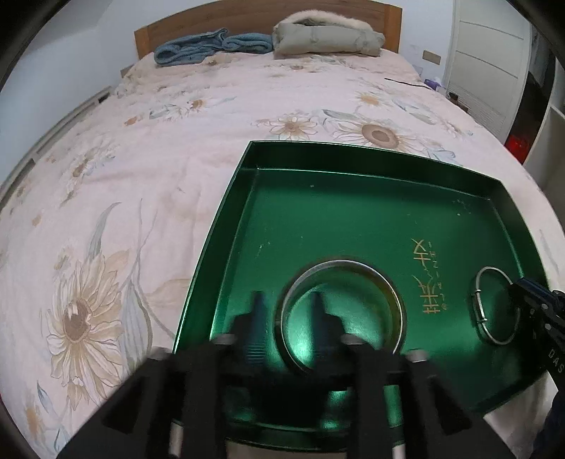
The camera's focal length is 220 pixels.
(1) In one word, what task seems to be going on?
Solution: Grasping
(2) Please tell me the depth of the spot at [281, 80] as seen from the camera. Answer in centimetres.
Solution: Approximately 46.0 cm
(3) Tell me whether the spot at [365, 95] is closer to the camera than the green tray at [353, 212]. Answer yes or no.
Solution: No
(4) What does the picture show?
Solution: A green tray holding a large metal ring sits on a flower-patterned bedspread, with a second ring at a dark gripper on the right and blurry dark gripper fingers in the foreground.
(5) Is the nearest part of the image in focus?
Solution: No, it's blurry.
